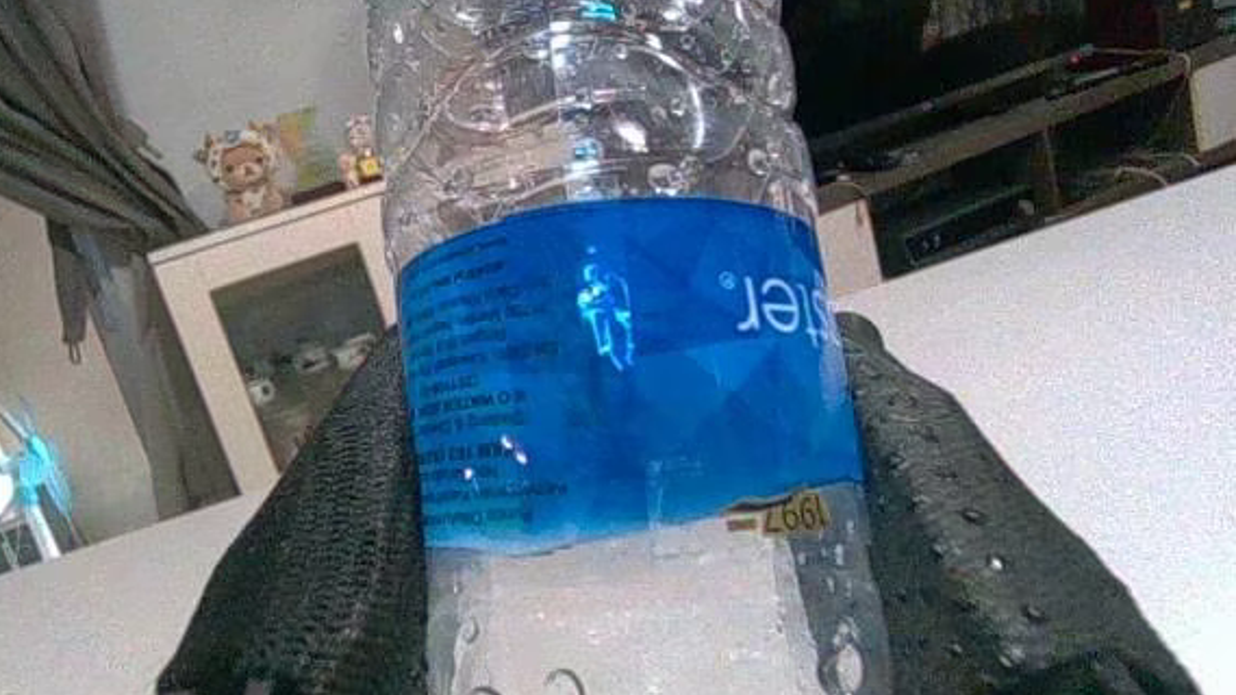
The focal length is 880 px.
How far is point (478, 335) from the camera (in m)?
0.07
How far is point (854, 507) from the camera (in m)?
0.07
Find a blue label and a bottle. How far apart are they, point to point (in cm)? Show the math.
Blue label: at (624, 363), depth ≈ 6.8 cm
Bottle: at (581, 535), depth ≈ 6.8 cm
Gap in the image plane ≈ 1.4 cm
Depth gap = 6.8 − 6.8 = 0.0 cm
Distance = √(gap in the image plane² + depth gap²) = √(1.4² + 0.0²) = 1.4 cm
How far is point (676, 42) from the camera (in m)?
0.08
